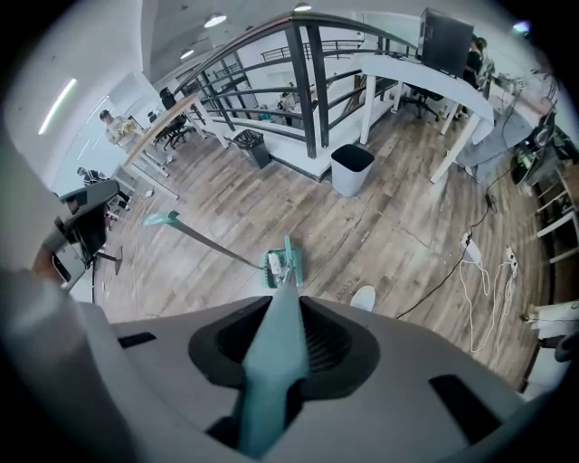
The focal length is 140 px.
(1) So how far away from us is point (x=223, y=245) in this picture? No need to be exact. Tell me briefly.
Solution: Close to 0.99 m.
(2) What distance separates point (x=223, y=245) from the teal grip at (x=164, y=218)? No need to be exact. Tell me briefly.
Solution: Looks like 0.83 m.
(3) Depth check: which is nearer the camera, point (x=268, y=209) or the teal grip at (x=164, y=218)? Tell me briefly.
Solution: Closer: the teal grip at (x=164, y=218)
